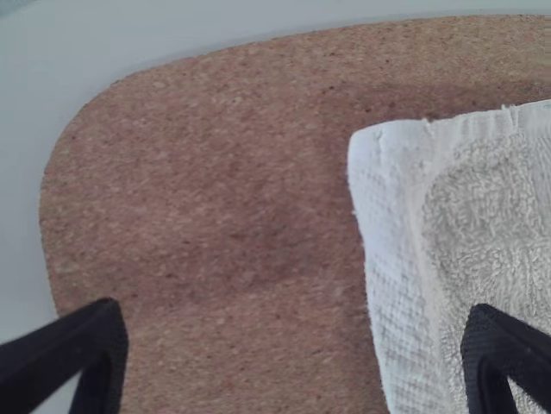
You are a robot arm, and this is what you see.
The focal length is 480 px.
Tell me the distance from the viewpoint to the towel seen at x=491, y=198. 5.0 in.
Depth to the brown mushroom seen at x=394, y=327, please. No brown mushroom in view, so I can't say.
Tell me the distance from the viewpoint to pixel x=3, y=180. 5.0 in.
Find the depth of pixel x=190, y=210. 4.9 in.
